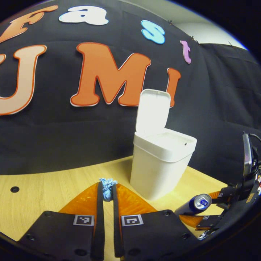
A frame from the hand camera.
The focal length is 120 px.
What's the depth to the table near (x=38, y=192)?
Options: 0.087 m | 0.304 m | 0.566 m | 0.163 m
0.304 m
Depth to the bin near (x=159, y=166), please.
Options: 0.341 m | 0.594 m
0.341 m
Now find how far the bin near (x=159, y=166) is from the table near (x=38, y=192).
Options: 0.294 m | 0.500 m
0.500 m
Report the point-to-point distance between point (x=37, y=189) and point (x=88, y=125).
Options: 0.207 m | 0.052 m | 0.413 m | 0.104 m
0.413 m
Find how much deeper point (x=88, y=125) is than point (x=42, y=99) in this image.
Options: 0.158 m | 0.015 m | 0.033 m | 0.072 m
0.158 m
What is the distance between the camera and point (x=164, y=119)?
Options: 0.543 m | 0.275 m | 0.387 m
0.543 m
